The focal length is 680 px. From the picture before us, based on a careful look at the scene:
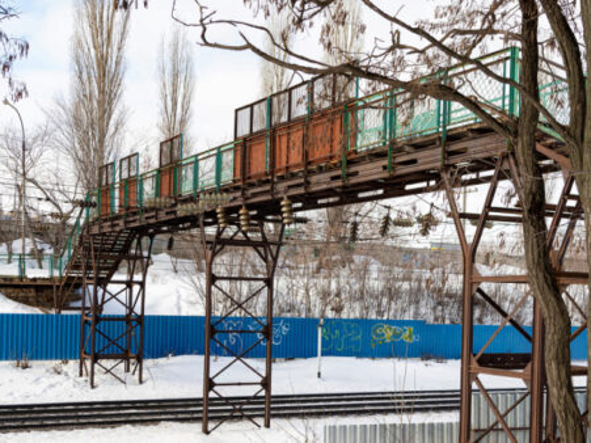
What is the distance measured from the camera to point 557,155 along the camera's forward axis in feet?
25.7

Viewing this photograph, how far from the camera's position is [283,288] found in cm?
3947

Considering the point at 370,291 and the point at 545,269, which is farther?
the point at 370,291

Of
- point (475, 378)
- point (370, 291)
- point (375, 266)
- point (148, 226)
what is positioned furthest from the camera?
point (375, 266)

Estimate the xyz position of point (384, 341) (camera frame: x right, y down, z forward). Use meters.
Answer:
(3.96, 5.33, 30.15)

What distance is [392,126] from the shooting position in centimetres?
1064

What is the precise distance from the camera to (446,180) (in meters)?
9.14

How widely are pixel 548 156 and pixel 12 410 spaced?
52.5 ft

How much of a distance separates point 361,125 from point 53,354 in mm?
19183

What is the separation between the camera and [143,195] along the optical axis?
69.9 feet

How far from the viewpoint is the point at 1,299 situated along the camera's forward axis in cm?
3013

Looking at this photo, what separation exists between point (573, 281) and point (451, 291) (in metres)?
32.9

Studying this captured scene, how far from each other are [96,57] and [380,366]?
23855 mm

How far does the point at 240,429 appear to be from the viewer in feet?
55.8

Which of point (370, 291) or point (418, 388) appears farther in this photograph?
point (370, 291)

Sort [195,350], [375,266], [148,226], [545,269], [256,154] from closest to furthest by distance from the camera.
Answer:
[545,269] → [256,154] → [148,226] → [195,350] → [375,266]

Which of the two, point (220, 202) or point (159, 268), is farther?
point (159, 268)

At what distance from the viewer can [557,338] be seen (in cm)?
632

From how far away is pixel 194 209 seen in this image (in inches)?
680

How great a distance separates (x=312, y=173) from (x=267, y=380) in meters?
6.29

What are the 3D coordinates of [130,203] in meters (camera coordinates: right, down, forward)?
(-5.25, -0.56, 22.04)

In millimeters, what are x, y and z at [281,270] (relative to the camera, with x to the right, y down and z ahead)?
(-858, 2952, 41072)

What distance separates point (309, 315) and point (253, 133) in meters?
21.9
